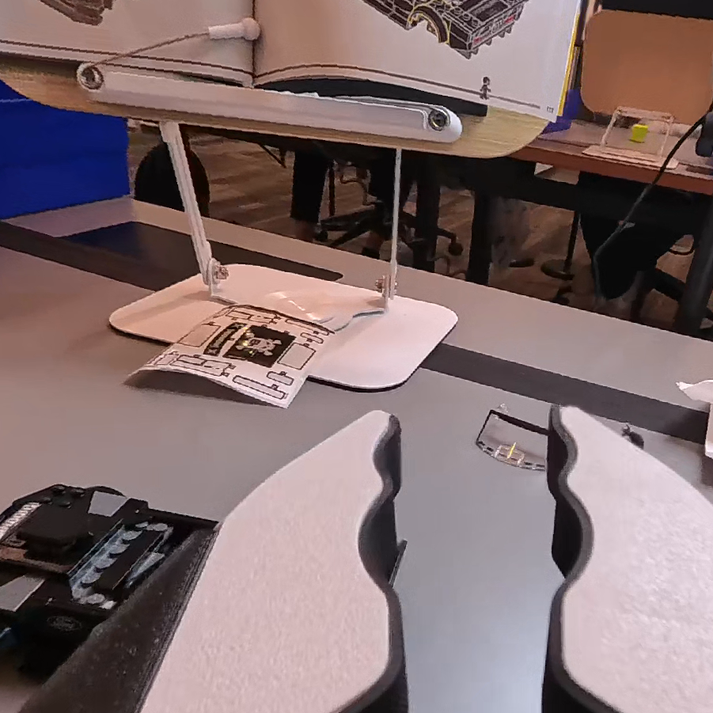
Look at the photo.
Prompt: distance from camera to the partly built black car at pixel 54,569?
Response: Roughly 23.8 cm from the viewpoint.

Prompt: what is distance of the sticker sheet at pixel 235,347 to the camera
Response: 44.6 cm, roughly.

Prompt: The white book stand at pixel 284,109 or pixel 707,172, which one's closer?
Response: That would be the white book stand at pixel 284,109.

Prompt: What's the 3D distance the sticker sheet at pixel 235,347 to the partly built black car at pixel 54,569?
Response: About 22.4 cm.

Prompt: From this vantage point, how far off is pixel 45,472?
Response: Looks like 34.2 cm.

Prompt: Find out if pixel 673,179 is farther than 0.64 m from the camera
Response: yes

